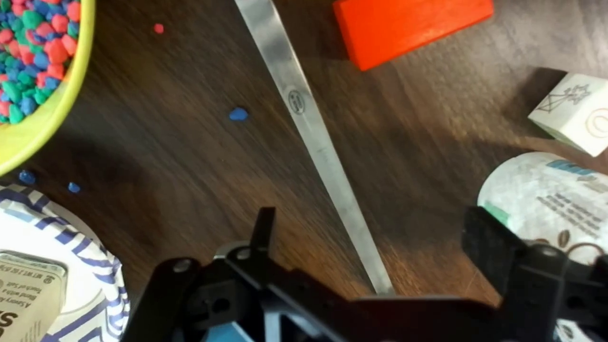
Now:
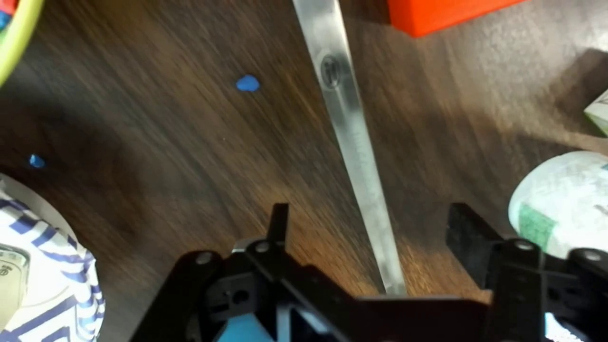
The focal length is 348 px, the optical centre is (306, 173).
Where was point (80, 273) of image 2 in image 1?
[110, 276]
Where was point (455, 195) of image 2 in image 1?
[425, 197]
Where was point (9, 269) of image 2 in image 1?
[52, 278]
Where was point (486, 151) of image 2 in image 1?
[447, 157]
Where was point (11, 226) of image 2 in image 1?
[57, 237]
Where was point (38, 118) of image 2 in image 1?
[74, 153]
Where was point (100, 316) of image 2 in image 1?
[126, 314]
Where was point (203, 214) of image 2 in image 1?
[209, 226]
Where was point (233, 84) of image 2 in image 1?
[226, 115]
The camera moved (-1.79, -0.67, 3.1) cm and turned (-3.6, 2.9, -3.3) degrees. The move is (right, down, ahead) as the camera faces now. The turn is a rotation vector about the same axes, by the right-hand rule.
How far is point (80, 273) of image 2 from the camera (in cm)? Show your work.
In image 1: (110, 276)
Lens distortion: small
With the camera's turn undone = (110, 276) rotated by (3.6, -2.9, 3.3) degrees = (84, 243)
Parallax in y = 243 - 273 = -30 px
Pixels from centre = 243 - 173 = 70 px
Depth = (focal length * move down - pixels from centre * move ahead) / parallax = (348 * (-0.67) - 70 * 3.1) / (-30) = (-233.16 - 217) / (-30) = -450.16 / (-30) = 15.0 cm
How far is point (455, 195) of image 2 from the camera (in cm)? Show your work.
In image 1: (425, 197)
Lens distortion: small
With the camera's turn undone = (425, 197) rotated by (3.6, -2.9, 3.3) degrees = (404, 181)
Parallax in x = 404 - 455 = -51 px
Pixels from centre = 404 - 306 = 98 px
Depth = (focal length * move right - pixels from centre * move ahead) / parallax = (348 * (-1.79) - 98 * 3.1) / (-51) = (-622.92 - 303.8) / (-51) = -926.72 / (-51) = 18.2 cm
